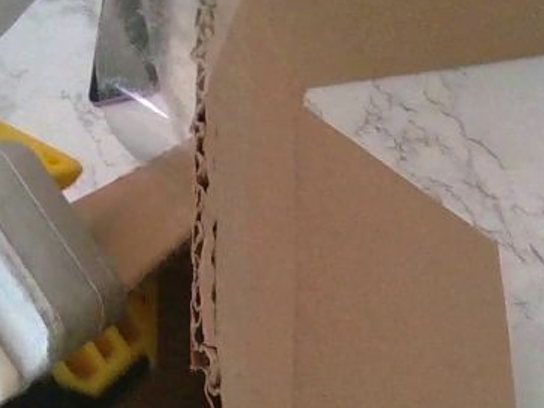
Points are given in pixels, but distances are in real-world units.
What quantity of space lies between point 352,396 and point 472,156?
0.916 ft

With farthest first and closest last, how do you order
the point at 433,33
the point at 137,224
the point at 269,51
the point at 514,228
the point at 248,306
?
the point at 433,33 > the point at 514,228 > the point at 137,224 > the point at 269,51 > the point at 248,306

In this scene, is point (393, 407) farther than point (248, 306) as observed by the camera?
Yes

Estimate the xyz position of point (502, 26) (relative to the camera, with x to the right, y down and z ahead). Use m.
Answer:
(0.146, -0.113, 0.398)

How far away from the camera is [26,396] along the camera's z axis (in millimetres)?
143

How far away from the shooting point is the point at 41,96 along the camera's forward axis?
1.839 feet

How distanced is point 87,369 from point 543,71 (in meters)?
0.370

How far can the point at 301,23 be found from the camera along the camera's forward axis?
403 mm

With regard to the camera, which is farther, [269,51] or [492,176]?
[492,176]

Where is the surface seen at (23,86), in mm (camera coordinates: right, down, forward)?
(-249, -118, 576)

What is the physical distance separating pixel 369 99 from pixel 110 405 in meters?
0.336

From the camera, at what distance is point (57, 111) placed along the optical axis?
0.543 meters

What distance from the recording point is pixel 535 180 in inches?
15.01

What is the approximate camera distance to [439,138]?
41.5 cm

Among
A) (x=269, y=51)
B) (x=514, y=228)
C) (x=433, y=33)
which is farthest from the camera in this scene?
(x=433, y=33)

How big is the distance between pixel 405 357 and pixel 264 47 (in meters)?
0.107

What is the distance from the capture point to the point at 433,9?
0.388m

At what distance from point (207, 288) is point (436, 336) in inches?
5.39

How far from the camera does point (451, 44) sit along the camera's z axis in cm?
41.5

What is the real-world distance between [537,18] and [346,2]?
11.9 cm

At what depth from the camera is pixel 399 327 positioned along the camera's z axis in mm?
191

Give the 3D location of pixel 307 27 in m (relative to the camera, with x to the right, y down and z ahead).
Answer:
(0.023, -0.118, 0.407)

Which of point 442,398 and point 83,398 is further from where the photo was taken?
point 442,398
